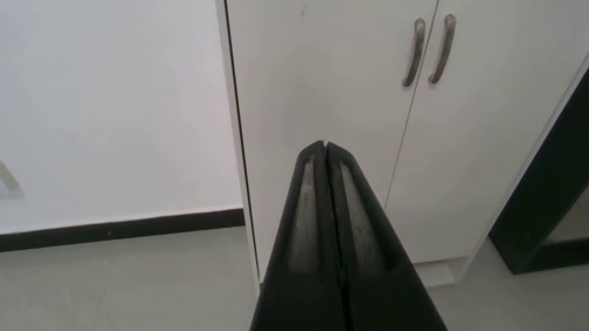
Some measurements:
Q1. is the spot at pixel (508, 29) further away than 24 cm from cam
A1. Yes

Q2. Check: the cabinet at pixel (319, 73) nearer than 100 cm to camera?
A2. Yes

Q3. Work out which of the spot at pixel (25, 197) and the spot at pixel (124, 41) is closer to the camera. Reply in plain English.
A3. Out of the spot at pixel (25, 197) and the spot at pixel (124, 41), closest to the camera is the spot at pixel (124, 41).

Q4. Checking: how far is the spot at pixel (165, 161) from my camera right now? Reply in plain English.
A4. The camera is separated from the spot at pixel (165, 161) by 79.5 cm.

